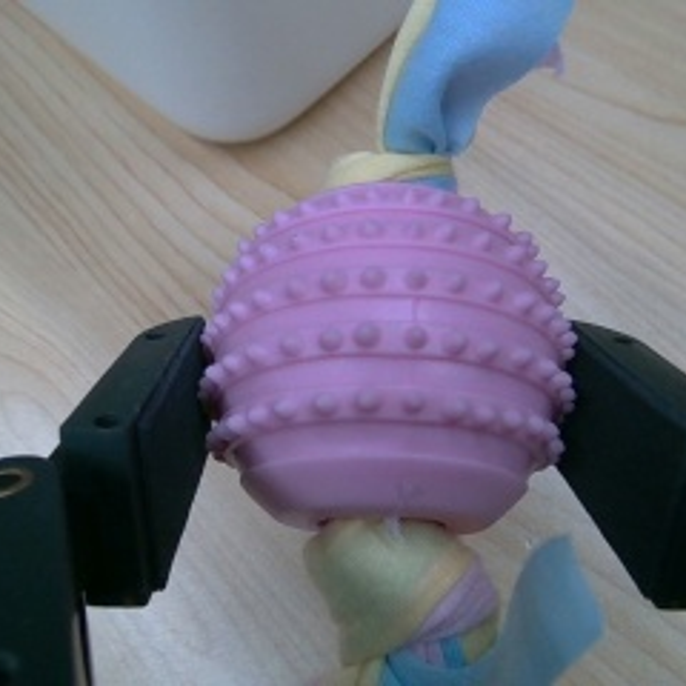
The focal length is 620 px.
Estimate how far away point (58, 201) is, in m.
0.22
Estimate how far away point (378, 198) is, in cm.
8.3
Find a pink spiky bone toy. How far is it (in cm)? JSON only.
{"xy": [387, 393], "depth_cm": 7.3}
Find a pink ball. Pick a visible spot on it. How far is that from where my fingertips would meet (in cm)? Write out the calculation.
Where the fingertips would meet: at (379, 378), depth ~ 11.2 cm
Pink ball: at (393, 338), depth ~ 7.5 cm
Ahead = object depth - fingertip depth = 7.5 - 11.2 = -3.7 cm
Right of the fingertips ~ -0.1 cm
Down from the fingertips ~ -0.7 cm
Straight-line distance = sqrt(ahead**2 + right**2 + down**2) = sqrt((-3.7)**2 + (-0.1)**2 + (-0.7)**2) = 3.8 cm
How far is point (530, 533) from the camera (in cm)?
17.2
